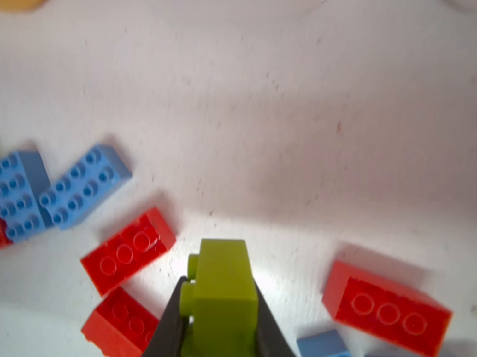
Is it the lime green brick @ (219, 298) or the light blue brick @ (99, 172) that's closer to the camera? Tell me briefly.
That would be the lime green brick.

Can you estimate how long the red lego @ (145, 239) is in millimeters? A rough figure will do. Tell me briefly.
That's around 67 mm.

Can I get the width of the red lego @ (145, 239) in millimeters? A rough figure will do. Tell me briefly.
I'd put it at 30 mm.

